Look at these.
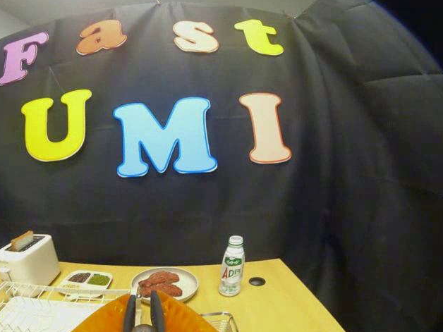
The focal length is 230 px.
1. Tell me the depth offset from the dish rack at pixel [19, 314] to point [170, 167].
Roughly 49.4 centimetres.
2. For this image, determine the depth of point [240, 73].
Point [240, 73] sits about 84.9 centimetres away.
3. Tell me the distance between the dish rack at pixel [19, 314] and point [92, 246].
I get 42.4 centimetres.
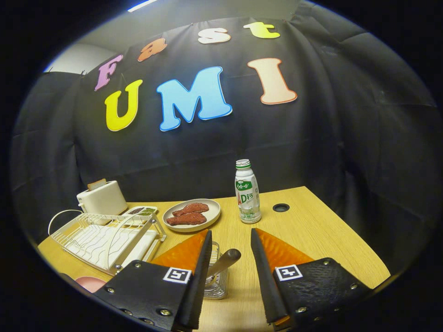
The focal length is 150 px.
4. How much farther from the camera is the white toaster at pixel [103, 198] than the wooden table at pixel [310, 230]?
Around 18.6 centimetres, I think.
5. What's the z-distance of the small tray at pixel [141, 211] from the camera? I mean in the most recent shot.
The depth is 53.9 centimetres.
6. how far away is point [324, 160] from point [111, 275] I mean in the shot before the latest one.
~93.4 centimetres
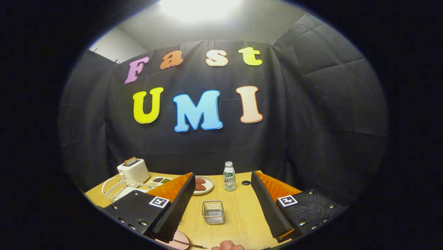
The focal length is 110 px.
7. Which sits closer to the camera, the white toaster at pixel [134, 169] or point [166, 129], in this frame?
The closer one is the white toaster at pixel [134, 169].
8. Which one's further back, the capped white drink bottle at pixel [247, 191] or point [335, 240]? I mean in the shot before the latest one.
the capped white drink bottle at pixel [247, 191]
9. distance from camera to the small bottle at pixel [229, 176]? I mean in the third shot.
About 51.1 centimetres.
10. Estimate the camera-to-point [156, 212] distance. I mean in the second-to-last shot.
I'd estimate 55.6 centimetres.
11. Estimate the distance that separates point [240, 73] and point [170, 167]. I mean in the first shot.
They're about 50.4 centimetres apart.
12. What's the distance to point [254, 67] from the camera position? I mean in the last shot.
About 76.7 centimetres from the camera.
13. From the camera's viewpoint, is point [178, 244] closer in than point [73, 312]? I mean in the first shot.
No
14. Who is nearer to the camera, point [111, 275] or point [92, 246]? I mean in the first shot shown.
Point [111, 275] is nearer the lens.
